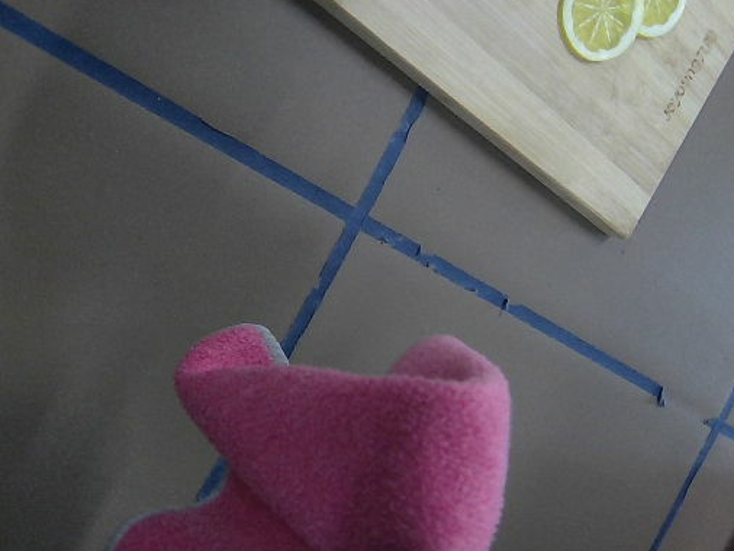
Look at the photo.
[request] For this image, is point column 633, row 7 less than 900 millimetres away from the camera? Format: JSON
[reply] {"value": true}
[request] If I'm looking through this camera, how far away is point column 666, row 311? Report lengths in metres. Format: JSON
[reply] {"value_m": 0.518}
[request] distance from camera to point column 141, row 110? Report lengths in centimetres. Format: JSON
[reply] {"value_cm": 33.5}
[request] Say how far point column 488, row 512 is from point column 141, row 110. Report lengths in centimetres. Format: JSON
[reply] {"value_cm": 26.7}
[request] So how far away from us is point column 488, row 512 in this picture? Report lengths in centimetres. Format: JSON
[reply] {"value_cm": 15.0}
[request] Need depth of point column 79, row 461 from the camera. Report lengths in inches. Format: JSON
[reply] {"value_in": 14.2}
